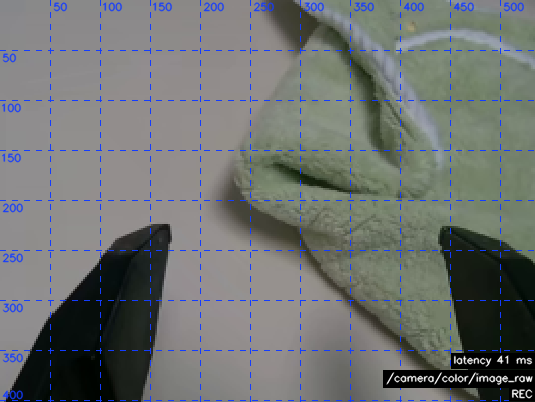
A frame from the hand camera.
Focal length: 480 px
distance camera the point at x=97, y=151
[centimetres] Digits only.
22.2

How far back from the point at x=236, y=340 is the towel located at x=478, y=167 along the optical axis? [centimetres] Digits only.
6.1

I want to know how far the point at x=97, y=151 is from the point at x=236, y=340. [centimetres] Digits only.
11.0

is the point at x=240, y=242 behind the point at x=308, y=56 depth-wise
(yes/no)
No

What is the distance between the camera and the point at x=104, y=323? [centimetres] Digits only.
7.9

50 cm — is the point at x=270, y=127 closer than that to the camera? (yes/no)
Yes

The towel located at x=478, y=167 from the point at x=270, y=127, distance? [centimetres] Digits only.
10.8

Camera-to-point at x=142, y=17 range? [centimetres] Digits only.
29.8

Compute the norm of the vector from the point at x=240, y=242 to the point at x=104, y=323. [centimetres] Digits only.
12.3

